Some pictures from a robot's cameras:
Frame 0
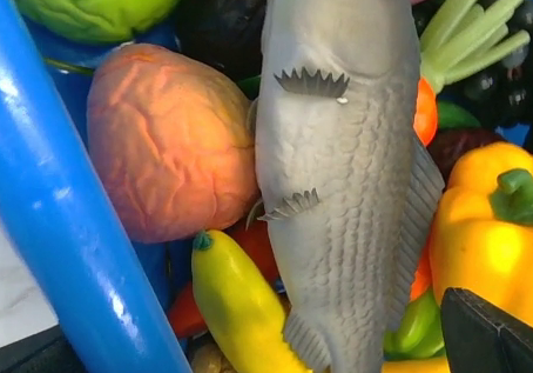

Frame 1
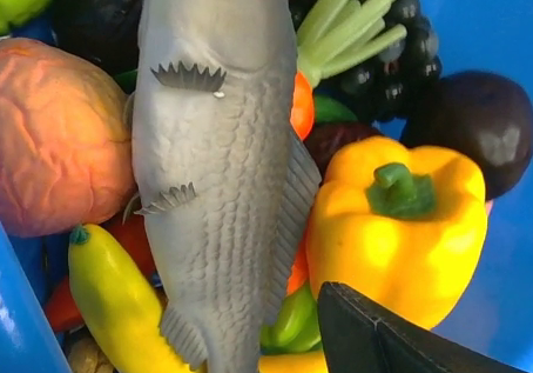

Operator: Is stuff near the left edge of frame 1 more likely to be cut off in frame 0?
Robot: no
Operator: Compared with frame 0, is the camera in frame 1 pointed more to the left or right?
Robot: right
